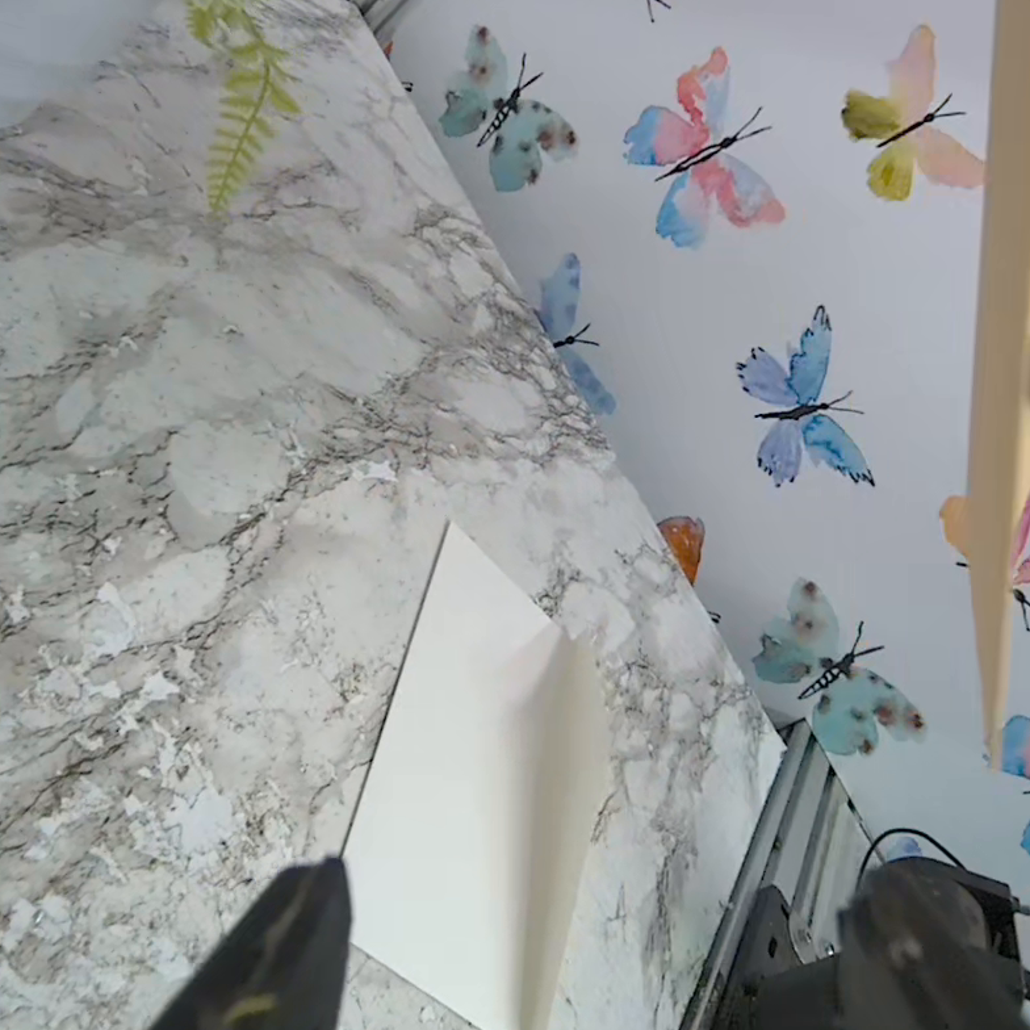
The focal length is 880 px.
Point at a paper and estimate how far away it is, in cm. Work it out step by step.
Pixel: (488, 770)
Endpoints: (430, 996), (532, 602)
Apparent span = sqrt((532 - 430)^2 + (996 - 602)^2) = 407 px
True span: about 21.3 cm
Depth = focal length * true span / apparent span = 880 * 21.3 / 407 = 46.1 cm
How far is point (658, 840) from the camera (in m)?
0.528
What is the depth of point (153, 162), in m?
0.472
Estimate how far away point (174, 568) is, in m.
0.357
